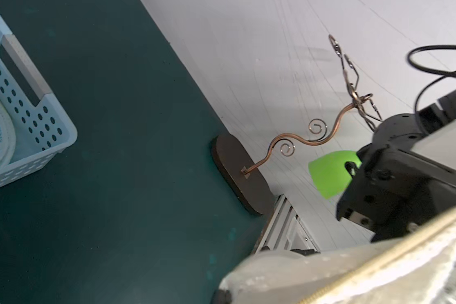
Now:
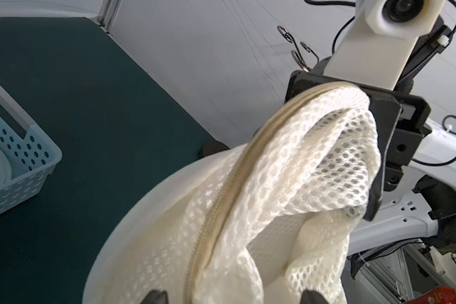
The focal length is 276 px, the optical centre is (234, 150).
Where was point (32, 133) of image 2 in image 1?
[47, 103]
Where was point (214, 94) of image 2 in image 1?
[236, 83]
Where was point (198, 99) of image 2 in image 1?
[218, 84]
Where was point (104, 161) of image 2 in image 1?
[115, 140]
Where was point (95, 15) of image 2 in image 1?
out of view
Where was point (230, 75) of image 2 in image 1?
[257, 68]
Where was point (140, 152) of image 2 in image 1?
[153, 134]
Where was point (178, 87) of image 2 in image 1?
[198, 66]
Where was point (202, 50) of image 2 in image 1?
[234, 34]
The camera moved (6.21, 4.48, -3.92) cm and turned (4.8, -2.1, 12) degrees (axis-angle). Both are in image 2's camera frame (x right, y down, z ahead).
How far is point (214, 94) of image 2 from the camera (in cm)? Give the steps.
In image 1: (236, 83)
Lens distortion: small, but non-square pixels can throw off triangulation
Estimated depth ≈ 80.5 cm
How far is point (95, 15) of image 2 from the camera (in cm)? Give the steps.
In image 1: out of view, so can't triangulate
Estimated depth ≈ 81.7 cm
